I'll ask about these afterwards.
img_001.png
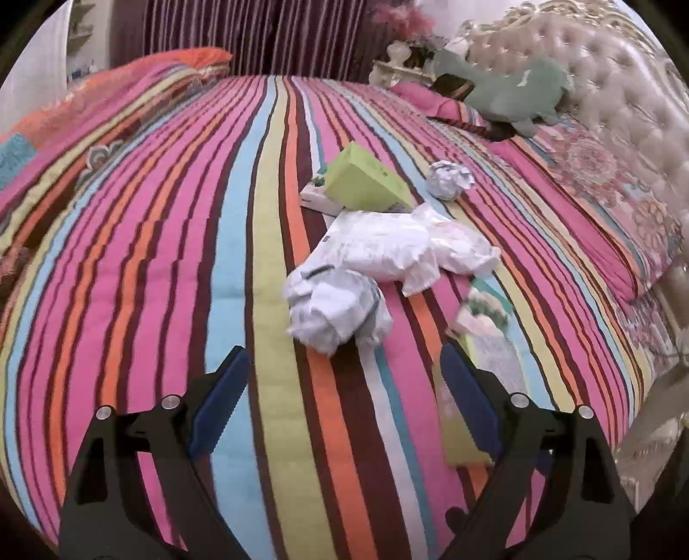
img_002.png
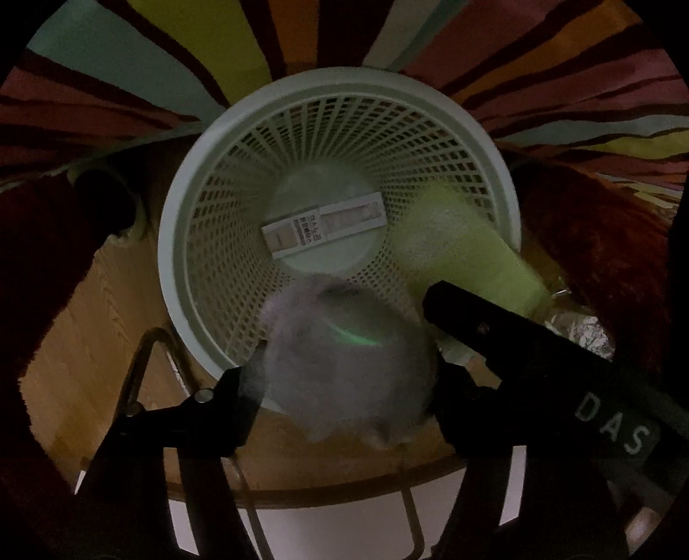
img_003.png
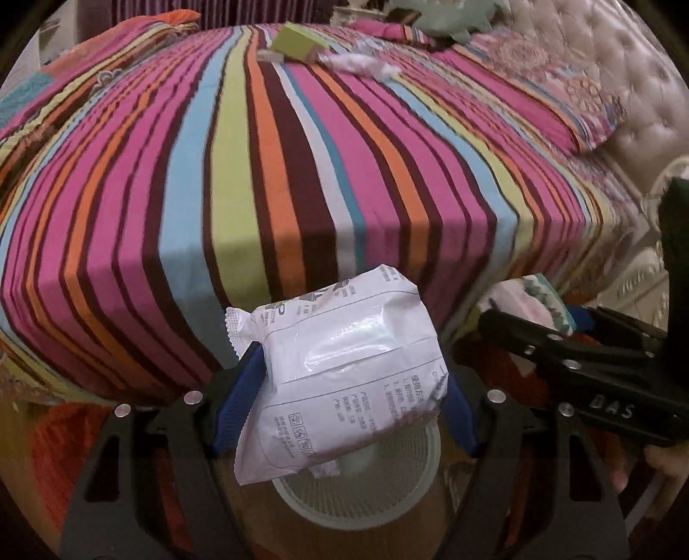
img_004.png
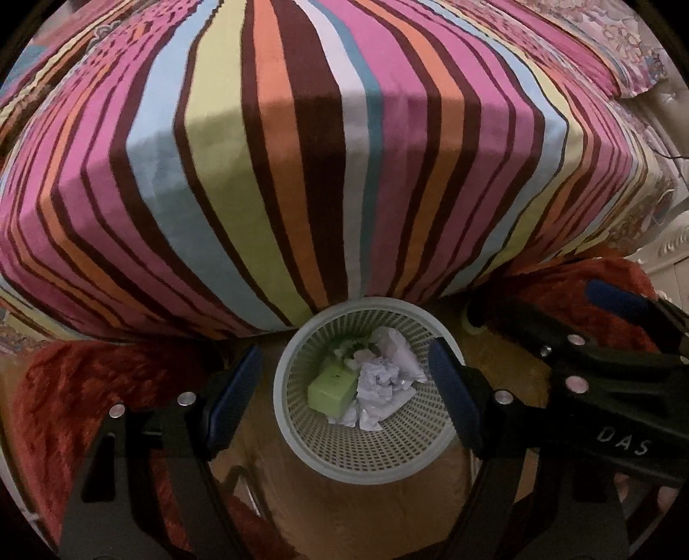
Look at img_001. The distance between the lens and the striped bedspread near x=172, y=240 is 0.226 meters.
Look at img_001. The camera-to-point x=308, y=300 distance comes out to 0.151 meters.
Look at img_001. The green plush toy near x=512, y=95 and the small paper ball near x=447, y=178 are 0.746 meters apart.
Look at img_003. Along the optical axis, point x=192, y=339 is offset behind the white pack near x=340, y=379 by 0.094 meters.
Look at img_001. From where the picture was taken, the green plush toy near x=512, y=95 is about 0.625 meters away.
